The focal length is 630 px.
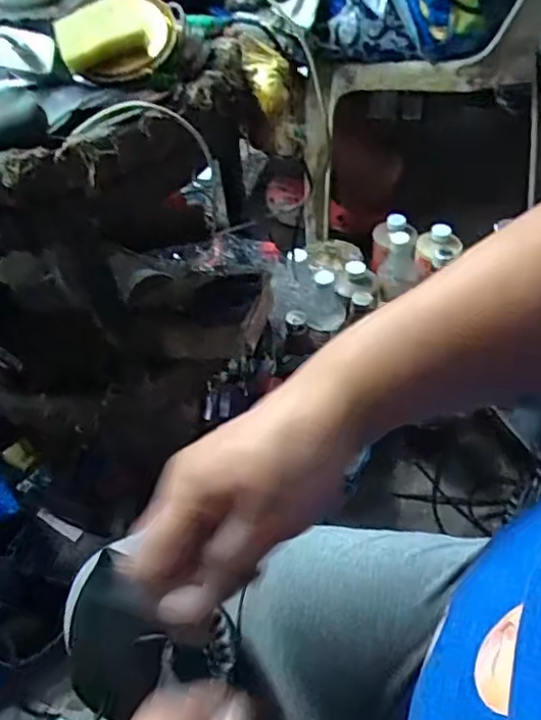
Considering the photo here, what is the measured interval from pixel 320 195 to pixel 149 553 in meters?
0.959

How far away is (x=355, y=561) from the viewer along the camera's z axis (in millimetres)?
367

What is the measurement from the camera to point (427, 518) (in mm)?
839

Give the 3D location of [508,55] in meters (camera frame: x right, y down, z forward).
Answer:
(0.335, -0.427, 0.892)

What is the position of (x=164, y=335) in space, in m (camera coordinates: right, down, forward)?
(-0.111, -0.026, 0.665)

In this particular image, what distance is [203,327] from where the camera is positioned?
2.174 feet

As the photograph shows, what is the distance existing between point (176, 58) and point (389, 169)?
0.672 m

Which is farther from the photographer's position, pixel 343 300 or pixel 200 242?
pixel 343 300

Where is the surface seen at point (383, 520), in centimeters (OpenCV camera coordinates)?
(15.0, 21.5, 83.1)

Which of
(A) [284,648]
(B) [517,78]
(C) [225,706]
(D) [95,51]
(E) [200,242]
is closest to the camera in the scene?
(C) [225,706]

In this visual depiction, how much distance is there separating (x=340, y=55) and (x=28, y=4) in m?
0.474

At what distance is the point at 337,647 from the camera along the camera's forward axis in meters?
0.338

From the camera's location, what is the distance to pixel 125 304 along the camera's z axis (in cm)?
67.1

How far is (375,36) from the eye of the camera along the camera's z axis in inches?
34.30

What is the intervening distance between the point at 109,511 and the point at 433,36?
0.775 metres

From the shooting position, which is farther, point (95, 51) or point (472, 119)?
point (472, 119)

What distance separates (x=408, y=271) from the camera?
3.383 feet

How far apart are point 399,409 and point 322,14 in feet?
2.487

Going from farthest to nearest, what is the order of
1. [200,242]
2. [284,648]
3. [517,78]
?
[517,78], [200,242], [284,648]

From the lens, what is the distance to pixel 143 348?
66.7cm

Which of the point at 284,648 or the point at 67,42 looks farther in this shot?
the point at 67,42

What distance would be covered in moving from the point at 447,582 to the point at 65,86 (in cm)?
47.4

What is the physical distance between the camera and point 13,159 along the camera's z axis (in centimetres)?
46.1
